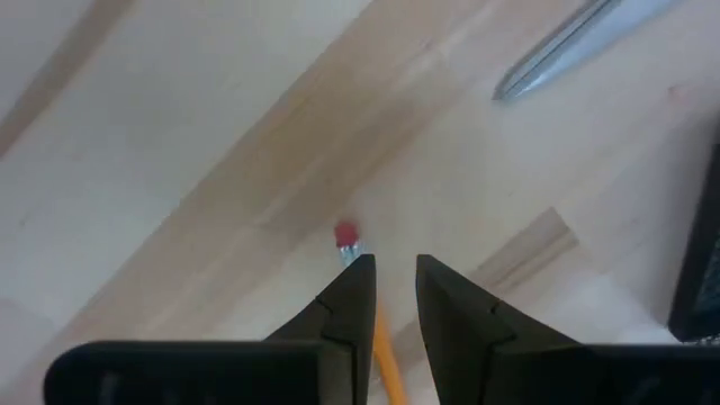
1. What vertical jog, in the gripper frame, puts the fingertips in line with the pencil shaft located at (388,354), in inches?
1.9 down
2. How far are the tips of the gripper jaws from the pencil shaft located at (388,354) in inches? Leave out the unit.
2.0
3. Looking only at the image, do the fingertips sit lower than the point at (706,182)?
yes
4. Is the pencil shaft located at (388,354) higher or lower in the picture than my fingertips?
lower
